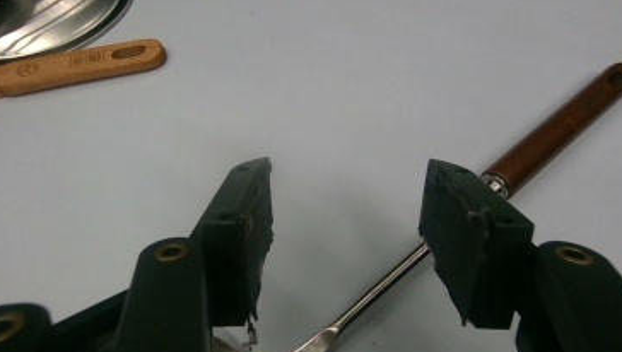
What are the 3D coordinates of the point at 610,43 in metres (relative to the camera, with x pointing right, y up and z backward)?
(0.202, 0.089, -0.248)

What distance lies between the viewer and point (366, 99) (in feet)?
0.719

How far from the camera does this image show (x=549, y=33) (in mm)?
253

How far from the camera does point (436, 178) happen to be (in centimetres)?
9.3

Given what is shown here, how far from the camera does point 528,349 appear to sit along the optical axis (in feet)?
0.218

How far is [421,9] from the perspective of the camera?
265 mm

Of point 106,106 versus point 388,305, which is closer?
point 388,305

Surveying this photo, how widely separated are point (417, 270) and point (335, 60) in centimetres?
13.9

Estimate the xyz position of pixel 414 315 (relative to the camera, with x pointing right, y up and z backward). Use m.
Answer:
(0.043, -0.058, -0.156)

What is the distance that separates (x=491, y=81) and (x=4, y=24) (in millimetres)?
319

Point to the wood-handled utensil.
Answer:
[561, 135]

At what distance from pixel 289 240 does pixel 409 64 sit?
13.9cm

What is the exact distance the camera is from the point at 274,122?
0.689 ft

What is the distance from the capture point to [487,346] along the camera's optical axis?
150mm

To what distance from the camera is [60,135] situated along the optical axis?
0.668 ft

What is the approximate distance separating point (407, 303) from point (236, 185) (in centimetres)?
10.5

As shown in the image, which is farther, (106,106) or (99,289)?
(106,106)

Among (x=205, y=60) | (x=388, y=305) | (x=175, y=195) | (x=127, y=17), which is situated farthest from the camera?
(x=127, y=17)
